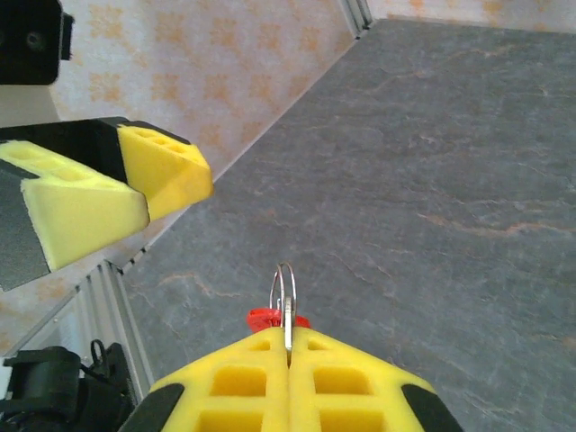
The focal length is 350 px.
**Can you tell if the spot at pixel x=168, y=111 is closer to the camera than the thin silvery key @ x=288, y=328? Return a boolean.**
False

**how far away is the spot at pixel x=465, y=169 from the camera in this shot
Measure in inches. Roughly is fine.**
16 in, roughly.

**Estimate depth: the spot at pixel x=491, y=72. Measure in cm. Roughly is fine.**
I'd estimate 48 cm.

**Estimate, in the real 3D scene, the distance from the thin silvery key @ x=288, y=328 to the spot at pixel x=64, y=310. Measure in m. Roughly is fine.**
Around 0.74 m, point to point.

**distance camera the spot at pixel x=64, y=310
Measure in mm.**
667 mm from the camera.

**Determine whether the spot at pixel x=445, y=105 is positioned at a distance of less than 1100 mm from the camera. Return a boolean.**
True

